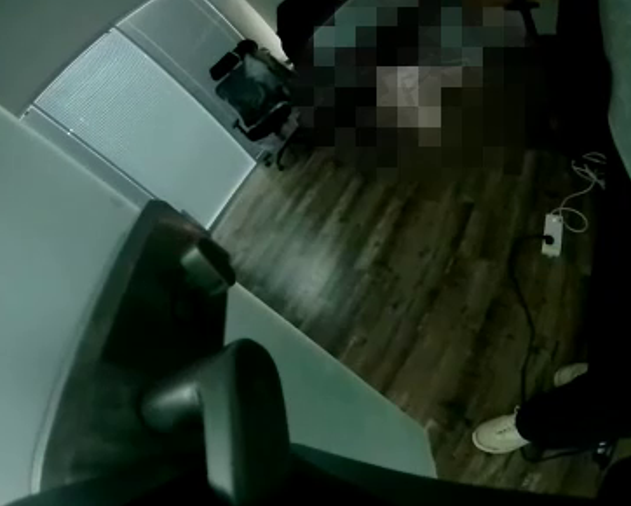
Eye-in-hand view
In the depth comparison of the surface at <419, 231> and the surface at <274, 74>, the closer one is the surface at <419, 231>.
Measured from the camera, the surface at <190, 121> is 270 centimetres away.
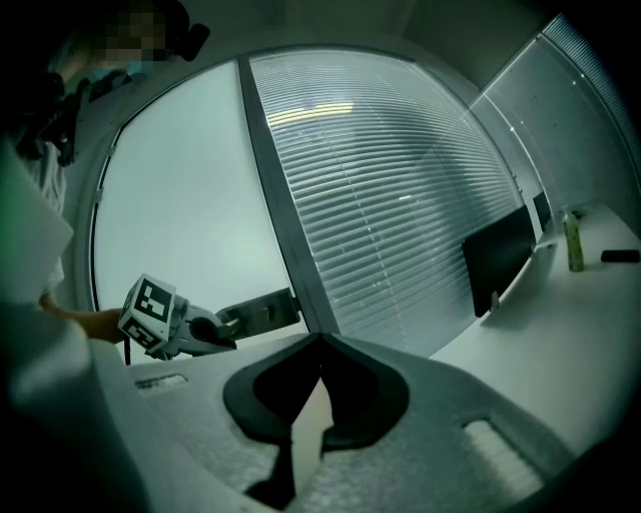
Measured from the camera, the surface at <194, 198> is 32 centimetres away.
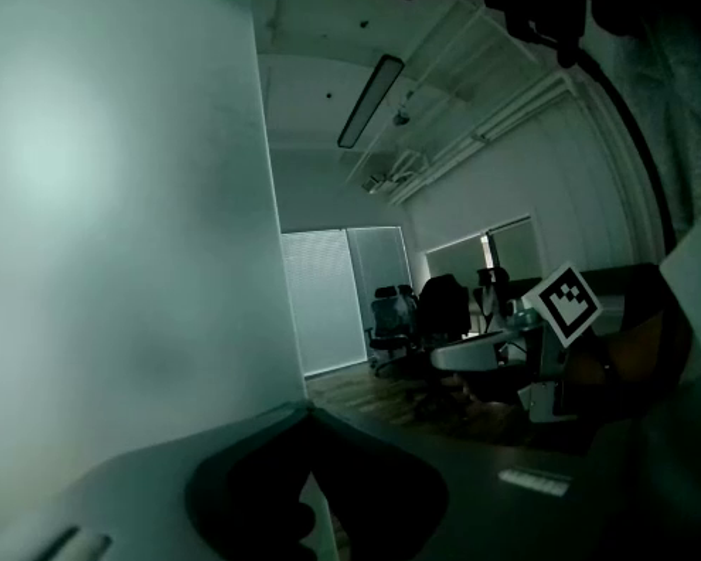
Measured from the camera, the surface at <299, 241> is 336 centimetres away.
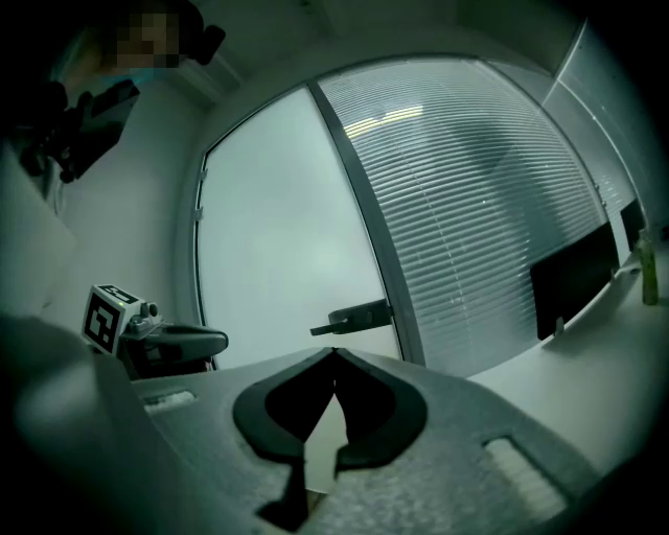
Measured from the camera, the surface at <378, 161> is 46 centimetres away.
